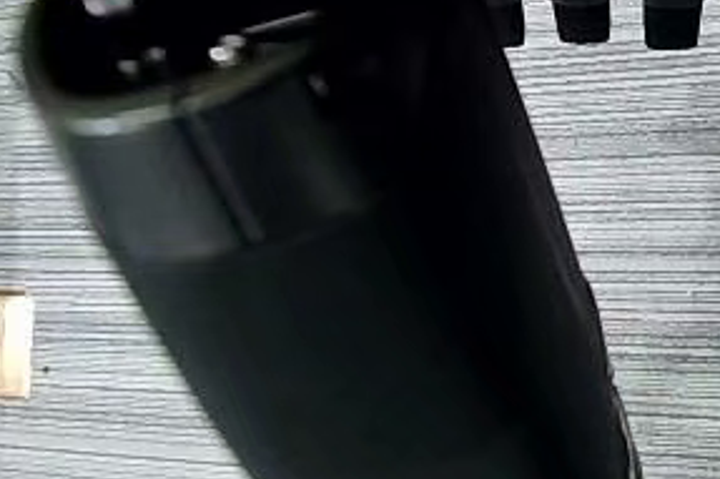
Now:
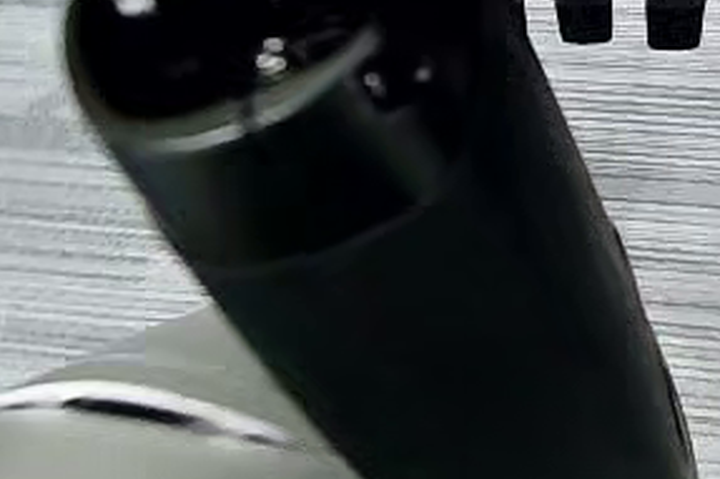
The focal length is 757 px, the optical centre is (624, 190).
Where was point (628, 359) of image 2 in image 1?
on the gripper
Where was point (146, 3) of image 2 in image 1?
on the gripper
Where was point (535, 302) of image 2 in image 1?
on the gripper
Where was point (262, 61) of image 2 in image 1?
on the gripper
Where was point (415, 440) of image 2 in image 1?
on the gripper
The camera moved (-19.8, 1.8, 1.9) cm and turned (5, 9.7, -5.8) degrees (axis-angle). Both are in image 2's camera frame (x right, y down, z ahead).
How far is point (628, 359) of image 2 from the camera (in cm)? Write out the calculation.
Same point in image 1: it moves with the camera, so can't triangulate
Depth: about 8.3 cm
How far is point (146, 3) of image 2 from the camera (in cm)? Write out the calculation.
Same point in image 1: it moves with the camera, so can't triangulate
Depth: about 5.5 cm
